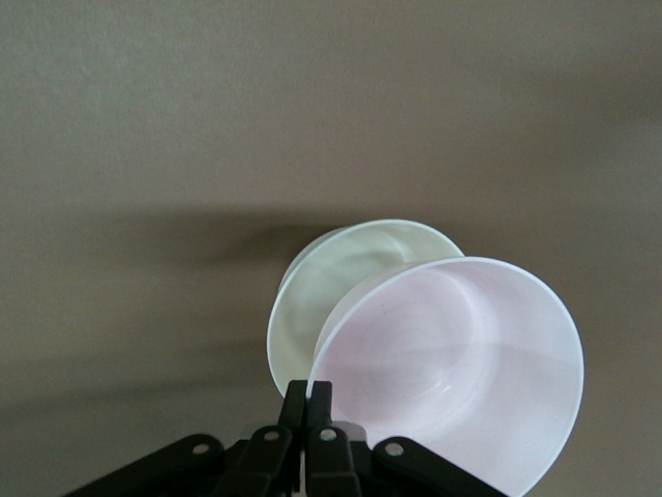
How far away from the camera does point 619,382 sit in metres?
0.34

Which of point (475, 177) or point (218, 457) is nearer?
point (218, 457)

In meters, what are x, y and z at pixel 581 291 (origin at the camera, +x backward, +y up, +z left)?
(-0.303, -0.029, -0.189)

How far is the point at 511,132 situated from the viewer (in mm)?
251

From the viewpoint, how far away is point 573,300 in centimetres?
30.3

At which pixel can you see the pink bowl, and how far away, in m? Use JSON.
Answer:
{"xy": [454, 362], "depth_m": 0.205}

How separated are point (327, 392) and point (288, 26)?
174mm

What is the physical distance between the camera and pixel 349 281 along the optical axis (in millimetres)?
241

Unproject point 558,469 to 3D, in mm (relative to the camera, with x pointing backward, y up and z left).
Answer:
(-348, -190, -196)

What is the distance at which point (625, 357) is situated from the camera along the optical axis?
336 mm

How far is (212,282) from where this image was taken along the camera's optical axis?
0.732ft

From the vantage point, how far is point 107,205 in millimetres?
199

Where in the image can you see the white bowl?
(342, 289)

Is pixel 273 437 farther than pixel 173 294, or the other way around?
pixel 173 294

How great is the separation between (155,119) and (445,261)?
0.501 feet

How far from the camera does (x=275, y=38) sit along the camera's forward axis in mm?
199

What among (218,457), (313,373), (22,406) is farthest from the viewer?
(22,406)

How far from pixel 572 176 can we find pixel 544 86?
0.214 feet

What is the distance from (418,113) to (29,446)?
28.4cm
